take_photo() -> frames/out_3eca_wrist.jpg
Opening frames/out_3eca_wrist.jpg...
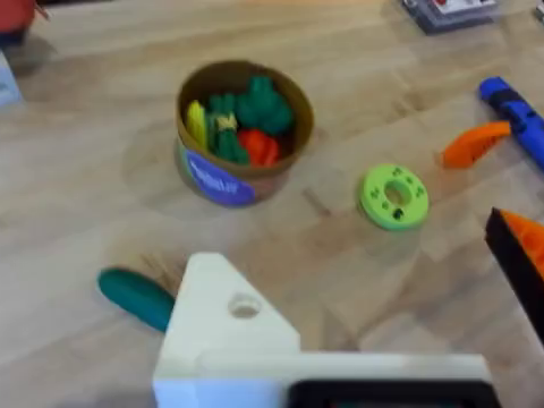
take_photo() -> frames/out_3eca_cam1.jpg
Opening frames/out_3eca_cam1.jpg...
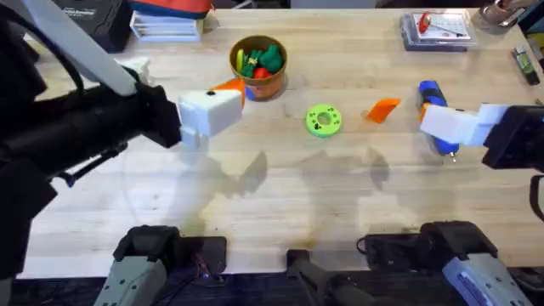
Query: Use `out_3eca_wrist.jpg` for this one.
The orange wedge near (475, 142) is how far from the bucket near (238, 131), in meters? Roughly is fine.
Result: 0.32 m
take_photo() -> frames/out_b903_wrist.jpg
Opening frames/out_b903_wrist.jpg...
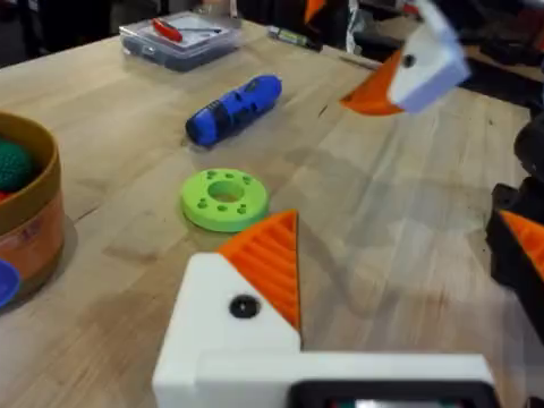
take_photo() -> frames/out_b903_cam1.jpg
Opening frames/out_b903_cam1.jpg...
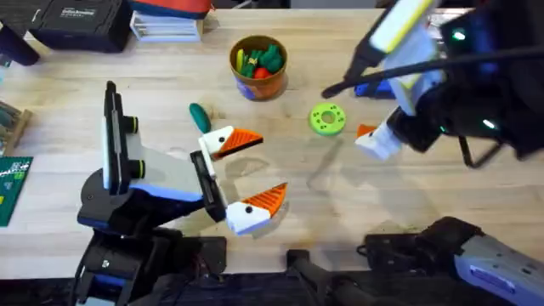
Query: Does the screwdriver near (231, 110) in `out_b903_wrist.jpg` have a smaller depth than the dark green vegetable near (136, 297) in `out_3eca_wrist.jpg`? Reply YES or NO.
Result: NO
